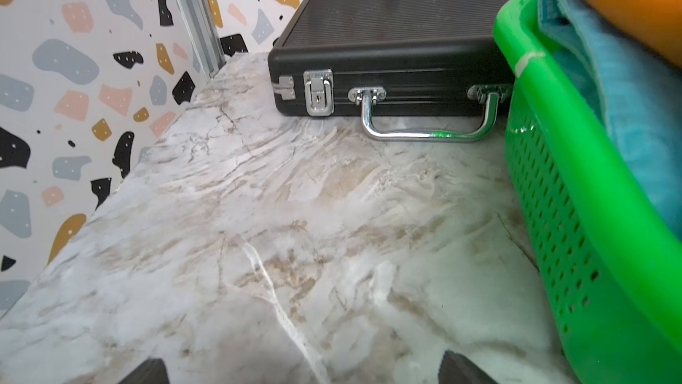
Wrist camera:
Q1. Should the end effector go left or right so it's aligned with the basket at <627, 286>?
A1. right

